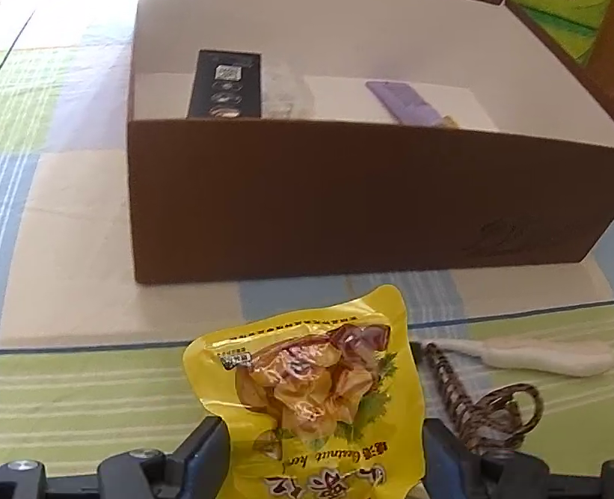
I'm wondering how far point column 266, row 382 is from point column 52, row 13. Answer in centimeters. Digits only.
56.9

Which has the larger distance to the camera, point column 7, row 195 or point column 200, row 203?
point column 7, row 195

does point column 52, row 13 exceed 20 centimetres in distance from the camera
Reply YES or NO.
YES.

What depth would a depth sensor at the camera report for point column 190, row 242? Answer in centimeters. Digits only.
30.5

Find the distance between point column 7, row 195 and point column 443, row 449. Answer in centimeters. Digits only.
34.8

